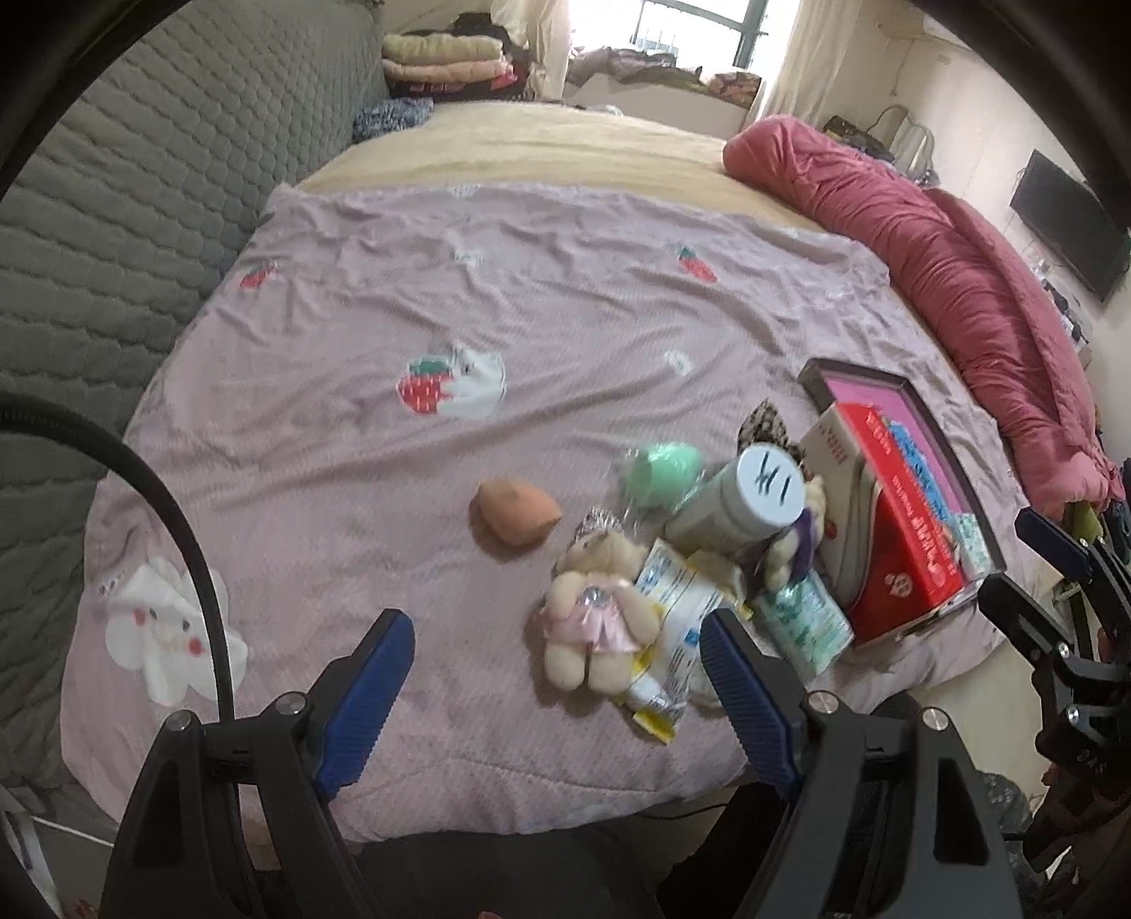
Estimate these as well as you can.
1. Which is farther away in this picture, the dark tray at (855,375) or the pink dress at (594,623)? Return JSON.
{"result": "dark tray"}
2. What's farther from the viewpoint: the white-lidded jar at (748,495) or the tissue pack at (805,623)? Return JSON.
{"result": "tissue pack"}
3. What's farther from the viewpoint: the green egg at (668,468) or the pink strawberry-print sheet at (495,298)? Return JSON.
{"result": "pink strawberry-print sheet"}
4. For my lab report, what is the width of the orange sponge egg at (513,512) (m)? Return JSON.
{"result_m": 0.049}
